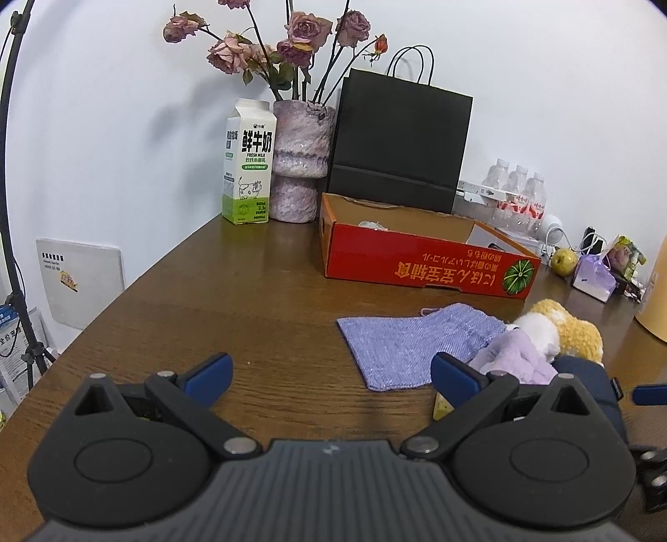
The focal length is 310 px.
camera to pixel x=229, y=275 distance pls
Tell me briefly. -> Estimated at 34.9 cm.
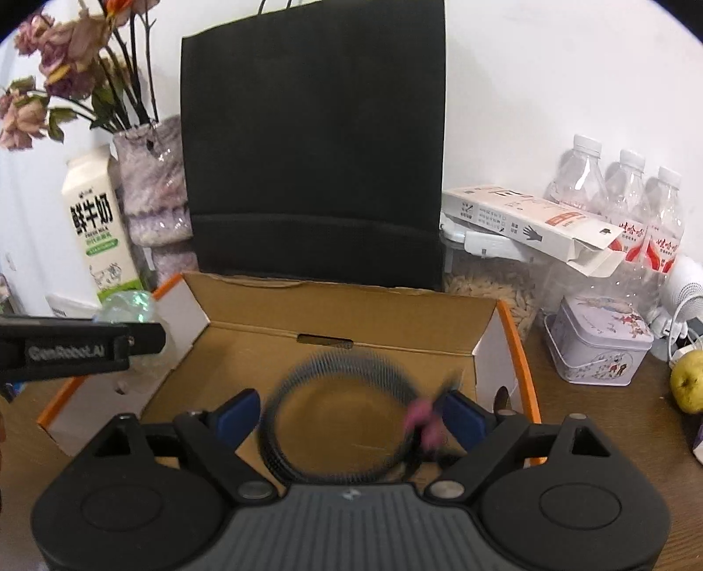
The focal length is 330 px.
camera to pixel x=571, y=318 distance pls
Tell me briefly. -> Estimated at 26.2 cm.
